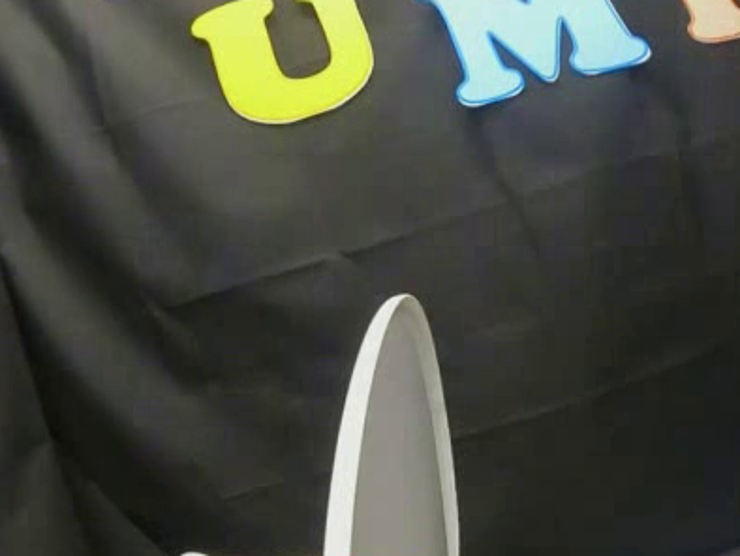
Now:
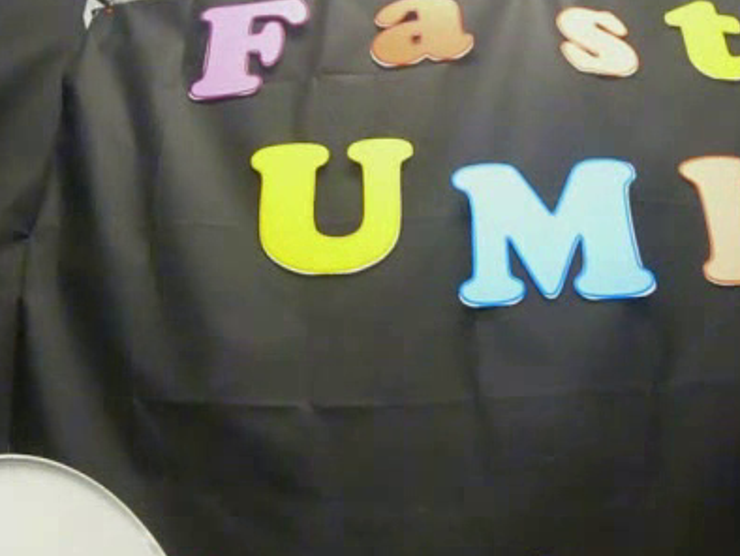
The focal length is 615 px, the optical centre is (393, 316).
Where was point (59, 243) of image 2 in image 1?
[15, 179]
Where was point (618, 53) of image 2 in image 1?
out of view
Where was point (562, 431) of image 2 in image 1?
[607, 219]
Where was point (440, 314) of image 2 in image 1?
[444, 123]
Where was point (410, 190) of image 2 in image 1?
[371, 13]
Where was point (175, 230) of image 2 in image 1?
[135, 122]
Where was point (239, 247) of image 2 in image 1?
[209, 117]
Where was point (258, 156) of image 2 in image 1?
[197, 25]
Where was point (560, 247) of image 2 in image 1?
[544, 31]
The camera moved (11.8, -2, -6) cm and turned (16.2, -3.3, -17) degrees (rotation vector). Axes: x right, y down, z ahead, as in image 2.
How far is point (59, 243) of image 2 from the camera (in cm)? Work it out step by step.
Same point in image 1: (15, 179)
Lens distortion: too large to triangulate
Depth by eye ≈ 110.8 cm
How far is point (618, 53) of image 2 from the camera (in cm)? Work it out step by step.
Same point in image 1: out of view, so can't triangulate
Depth by eye ≈ 117.8 cm
